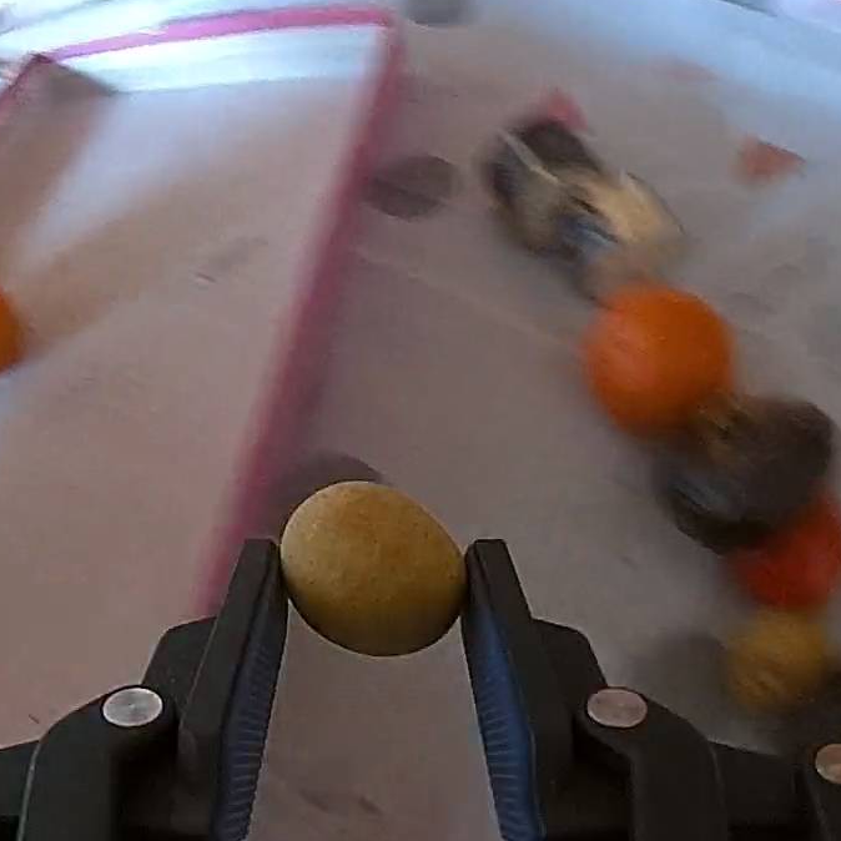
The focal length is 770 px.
<question>Which vertical rule-of-thirds line is the small yellow fruit @ (776, 658) farther from: left or right? Format: JSON</question>
<answer>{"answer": "left"}</answer>
<question>Which side edge of the image does the round yellow fruit @ (371, 564) manage to be nearer to than the red fruit @ (800, 559), right or left? Format: JSON</question>
<answer>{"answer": "left"}</answer>
<question>If the aim is to nudge the red fruit @ (800, 559) so it ends up further from the round yellow fruit @ (371, 564), should the gripper contact the red fruit @ (800, 559) on its left or right side from the camera's perspective? Format: JSON</question>
<answer>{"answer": "left"}</answer>
<question>Suppose a sheet of paper hides the photo's left half. Would most of the small yellow fruit @ (776, 658) be hidden? Format: JSON</question>
<answer>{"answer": "no"}</answer>
<question>Starting at the camera, which would the arm touch after the shorter straight move, the red fruit @ (800, 559) or the round yellow fruit @ (371, 564)? Format: JSON</question>
<answer>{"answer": "the round yellow fruit"}</answer>
